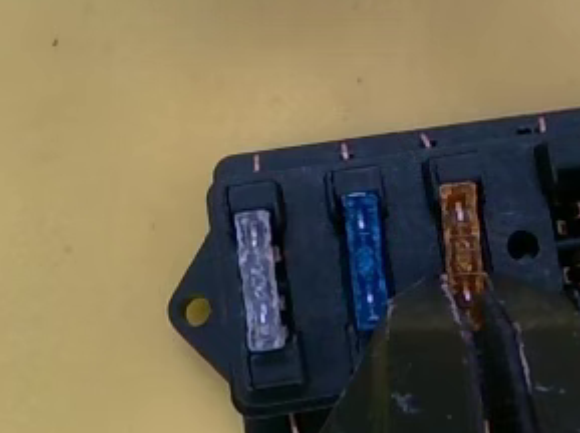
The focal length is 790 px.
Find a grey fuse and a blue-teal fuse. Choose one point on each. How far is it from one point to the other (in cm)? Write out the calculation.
Grey fuse: pixel (265, 333), depth ≈ 11.1 cm
Blue-teal fuse: pixel (364, 233), depth ≈ 11.6 cm
Difference across the image ≈ 2.0 cm
Depth difference = 11.6 - 11.1 = 0.5 cm
Straight-line distance = sqrt(difference across the image^2 + depth difference^2) = sqrt(2.0^2 + 0.5^2) = 2.1 cm
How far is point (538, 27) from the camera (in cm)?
15.2
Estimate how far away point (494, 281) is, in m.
0.103
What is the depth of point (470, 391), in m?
0.070
